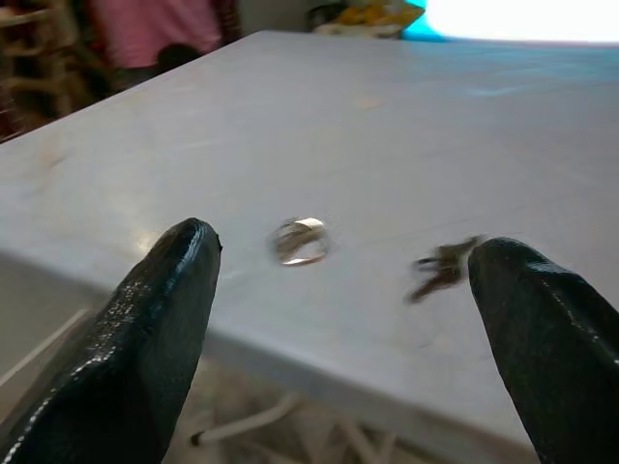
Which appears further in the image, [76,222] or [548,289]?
[76,222]

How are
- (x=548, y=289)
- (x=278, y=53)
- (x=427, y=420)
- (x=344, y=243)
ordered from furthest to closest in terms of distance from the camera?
(x=278, y=53), (x=344, y=243), (x=427, y=420), (x=548, y=289)

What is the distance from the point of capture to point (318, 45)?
2.862 ft

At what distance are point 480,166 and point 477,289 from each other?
0.26 meters

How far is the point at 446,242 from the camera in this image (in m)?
0.25

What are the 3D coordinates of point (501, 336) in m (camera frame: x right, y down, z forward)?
(0.042, 0.024, 0.085)

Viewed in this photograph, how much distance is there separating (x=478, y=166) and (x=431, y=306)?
0.574 ft

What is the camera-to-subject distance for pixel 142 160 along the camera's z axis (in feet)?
1.23

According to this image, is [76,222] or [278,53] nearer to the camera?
[76,222]

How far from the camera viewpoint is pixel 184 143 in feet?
1.32

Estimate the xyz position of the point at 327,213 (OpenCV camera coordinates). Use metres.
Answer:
(0.014, -0.011, 0.284)

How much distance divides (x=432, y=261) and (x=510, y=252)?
15.3 centimetres

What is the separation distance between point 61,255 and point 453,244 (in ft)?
0.85

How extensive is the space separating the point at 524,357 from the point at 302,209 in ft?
0.73

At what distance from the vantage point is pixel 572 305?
0.221ft

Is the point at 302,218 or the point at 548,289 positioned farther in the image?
the point at 302,218

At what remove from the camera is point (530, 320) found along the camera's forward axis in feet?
0.25

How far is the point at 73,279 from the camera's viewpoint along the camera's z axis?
0.792 feet

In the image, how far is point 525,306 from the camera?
77 millimetres

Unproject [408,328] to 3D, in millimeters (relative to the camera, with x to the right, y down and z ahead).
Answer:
(51, 51, 199)

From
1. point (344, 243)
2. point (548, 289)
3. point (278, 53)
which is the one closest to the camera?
point (548, 289)

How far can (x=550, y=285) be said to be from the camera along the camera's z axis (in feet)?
0.24

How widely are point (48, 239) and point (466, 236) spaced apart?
291mm
